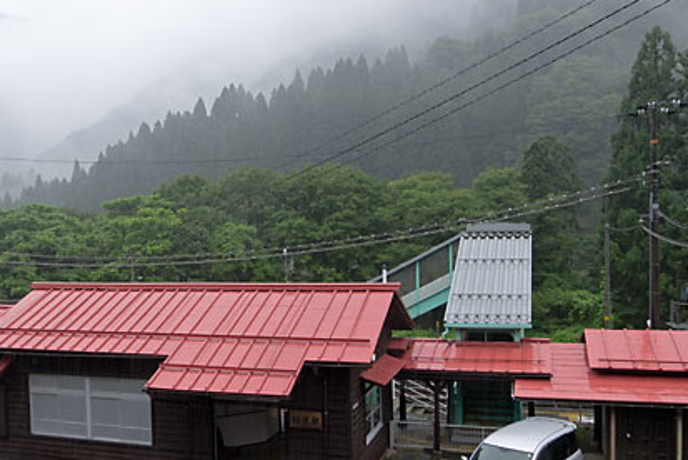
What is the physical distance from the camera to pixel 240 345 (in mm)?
12270

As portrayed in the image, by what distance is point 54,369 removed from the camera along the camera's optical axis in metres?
13.7

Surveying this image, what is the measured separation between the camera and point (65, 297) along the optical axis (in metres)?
15.2

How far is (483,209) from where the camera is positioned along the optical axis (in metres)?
42.7

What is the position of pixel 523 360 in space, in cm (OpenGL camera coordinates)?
(410, -299, -1436)

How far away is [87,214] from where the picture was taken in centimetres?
6137

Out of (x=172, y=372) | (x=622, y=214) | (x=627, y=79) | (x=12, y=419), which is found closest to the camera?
(x=172, y=372)

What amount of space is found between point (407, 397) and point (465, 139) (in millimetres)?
60124

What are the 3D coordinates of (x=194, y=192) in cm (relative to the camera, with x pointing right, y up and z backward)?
(-1316, 328, -5408)

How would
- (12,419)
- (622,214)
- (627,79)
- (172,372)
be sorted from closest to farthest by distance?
(172,372), (12,419), (622,214), (627,79)

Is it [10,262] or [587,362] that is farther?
[10,262]

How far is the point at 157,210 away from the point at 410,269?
24.1 metres

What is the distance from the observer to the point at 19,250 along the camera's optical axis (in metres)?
44.5

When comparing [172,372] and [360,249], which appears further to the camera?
[360,249]

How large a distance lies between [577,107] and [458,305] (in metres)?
66.8

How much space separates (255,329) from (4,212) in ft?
149

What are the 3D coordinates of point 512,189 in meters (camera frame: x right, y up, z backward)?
(12.04, 2.92, -45.19)

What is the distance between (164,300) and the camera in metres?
14.5

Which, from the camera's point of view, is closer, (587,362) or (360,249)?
(587,362)

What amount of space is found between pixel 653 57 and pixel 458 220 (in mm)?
14636

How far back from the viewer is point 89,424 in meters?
13.5

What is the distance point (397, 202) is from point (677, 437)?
35057 mm

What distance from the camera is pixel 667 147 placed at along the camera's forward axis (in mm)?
35077
